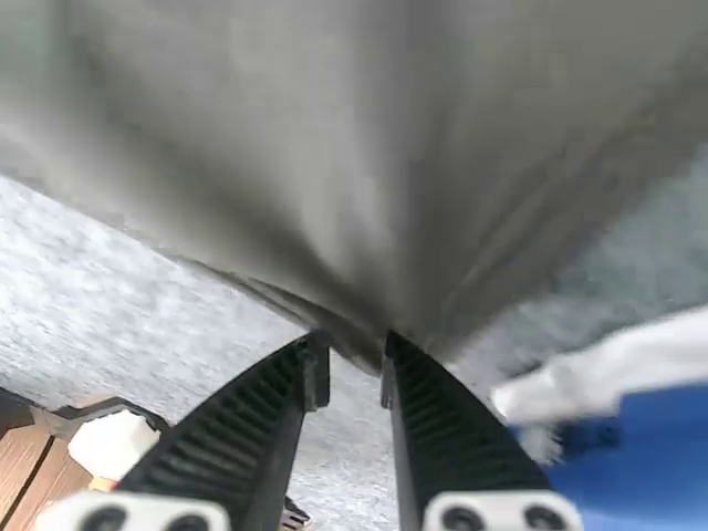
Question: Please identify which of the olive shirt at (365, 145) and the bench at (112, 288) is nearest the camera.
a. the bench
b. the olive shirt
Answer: b. the olive shirt

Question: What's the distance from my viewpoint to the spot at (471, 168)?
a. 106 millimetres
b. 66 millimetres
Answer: a. 106 millimetres

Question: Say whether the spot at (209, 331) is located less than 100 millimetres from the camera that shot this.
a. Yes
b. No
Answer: b. No

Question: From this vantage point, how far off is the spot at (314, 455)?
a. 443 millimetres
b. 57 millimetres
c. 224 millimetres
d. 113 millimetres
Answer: c. 224 millimetres

